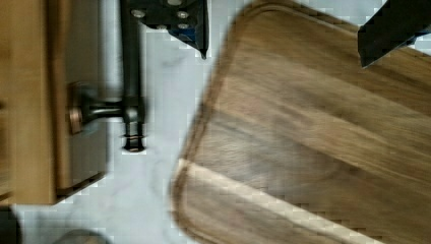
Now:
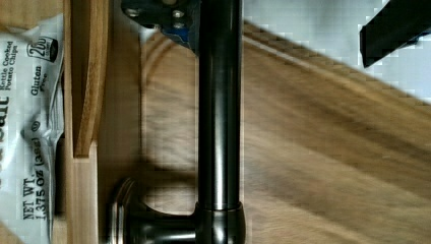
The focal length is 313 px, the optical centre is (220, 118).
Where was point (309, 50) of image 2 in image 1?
[339, 18]
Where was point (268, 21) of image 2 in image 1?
[313, 1]
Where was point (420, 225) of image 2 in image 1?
[416, 129]
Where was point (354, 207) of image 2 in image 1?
[370, 117]
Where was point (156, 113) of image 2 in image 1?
[244, 60]
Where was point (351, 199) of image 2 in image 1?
[368, 112]
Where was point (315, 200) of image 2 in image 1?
[344, 112]
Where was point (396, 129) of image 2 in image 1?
[398, 66]
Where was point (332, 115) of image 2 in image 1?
[355, 58]
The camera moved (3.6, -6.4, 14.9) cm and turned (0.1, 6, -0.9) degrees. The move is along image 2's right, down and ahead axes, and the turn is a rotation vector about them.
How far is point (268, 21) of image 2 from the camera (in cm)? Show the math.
Match in image 1: (313, 1)
Lens distortion: small
Corrected for the turn = (313, 1) rotated by (-0.1, -6, 0.9) degrees = (280, 6)
Parallax in y = 6 - 21 = -15 px
Pixels from centre = 6 - 118 = -112 px
Depth = (focal length * move down - pixels from centre * move ahead) / parallax = (313 * (-6.4) - (-112) * 14.9) / (-15) = (-2003.2 - (-1668.8)) / (-15) = -334.4 / (-15) = 22.3 cm
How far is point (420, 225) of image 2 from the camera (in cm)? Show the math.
Match in image 1: (416, 129)
Lens distortion: small
Corrected for the turn = (416, 129) rotated by (-0.1, -6, 0.9) degrees = (373, 132)
Parallax in y = 132 - 225 = -93 px
Pixels from centre = 132 - 118 = 14 px
Depth = (focal length * move down - pixels from centre * move ahead) / parallax = (313 * (-6.4) - 14 * 14.9) / (-93) = (-2003.2 - 208.6) / (-93) = -2211.8 / (-93) = 23.8 cm
